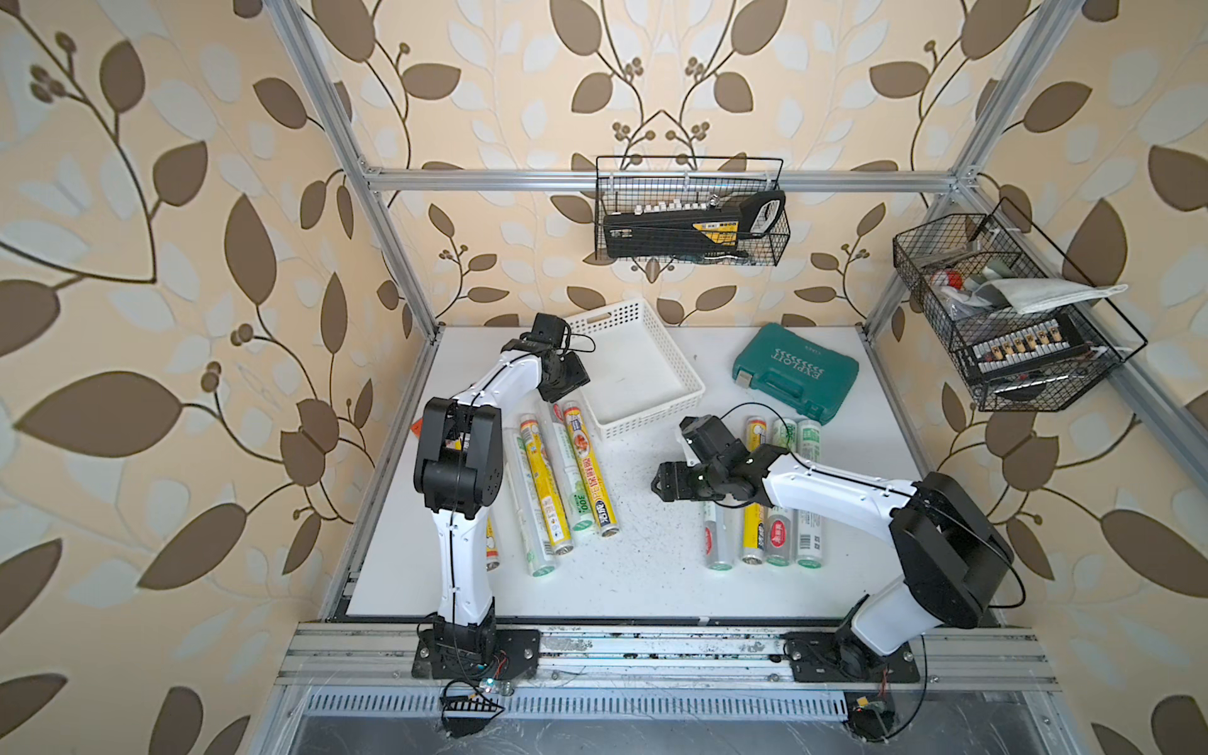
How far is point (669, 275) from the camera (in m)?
1.131
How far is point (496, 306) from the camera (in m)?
1.207
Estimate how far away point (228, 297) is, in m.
0.648
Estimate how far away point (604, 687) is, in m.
0.725
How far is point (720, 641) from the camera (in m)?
0.771
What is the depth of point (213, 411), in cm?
62.2
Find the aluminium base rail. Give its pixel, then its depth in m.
(314, 658), 0.759 m
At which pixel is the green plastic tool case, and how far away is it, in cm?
(797, 374), 107.3 cm
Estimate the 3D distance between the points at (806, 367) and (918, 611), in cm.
64.0
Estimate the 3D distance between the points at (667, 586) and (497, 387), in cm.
48.1
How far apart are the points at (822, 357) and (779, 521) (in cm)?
44.2
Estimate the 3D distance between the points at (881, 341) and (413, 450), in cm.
119.7
